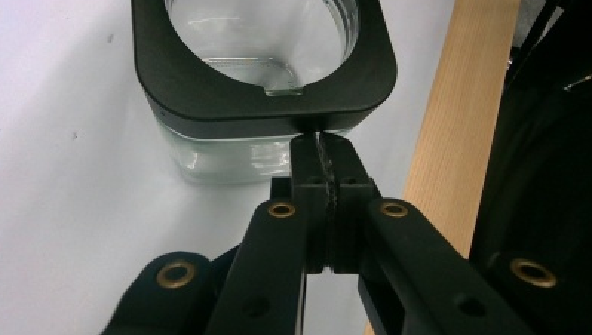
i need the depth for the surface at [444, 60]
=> Approximately 21.9 centimetres.
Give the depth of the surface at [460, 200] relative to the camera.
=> Approximately 19.2 centimetres.
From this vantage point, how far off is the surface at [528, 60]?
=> Approximately 29.2 centimetres.
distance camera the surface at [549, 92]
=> Approximately 27.9 centimetres.
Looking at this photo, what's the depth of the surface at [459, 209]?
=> Approximately 19.0 centimetres.
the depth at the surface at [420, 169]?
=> Approximately 19.0 centimetres.
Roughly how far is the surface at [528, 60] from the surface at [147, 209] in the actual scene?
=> Approximately 33.7 centimetres.
